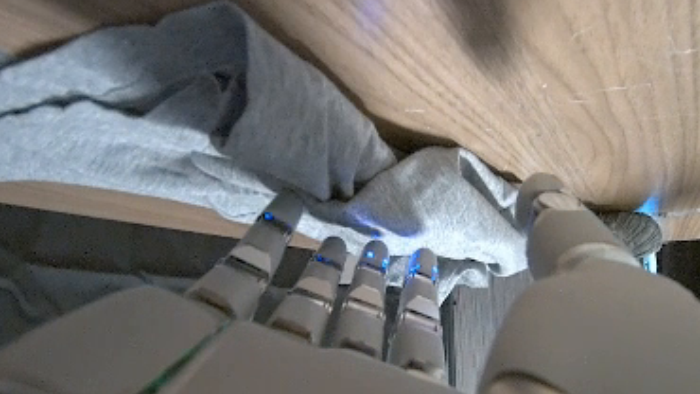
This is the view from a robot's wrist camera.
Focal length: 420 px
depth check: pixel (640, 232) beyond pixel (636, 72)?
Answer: Yes.
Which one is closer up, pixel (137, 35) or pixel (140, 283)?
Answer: pixel (137, 35)
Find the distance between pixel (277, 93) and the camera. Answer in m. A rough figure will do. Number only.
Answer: 0.14
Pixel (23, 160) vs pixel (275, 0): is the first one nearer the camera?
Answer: No.
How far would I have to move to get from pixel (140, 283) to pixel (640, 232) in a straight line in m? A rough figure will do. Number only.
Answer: 0.49
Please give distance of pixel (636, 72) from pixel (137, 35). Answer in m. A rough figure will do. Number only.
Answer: 0.17
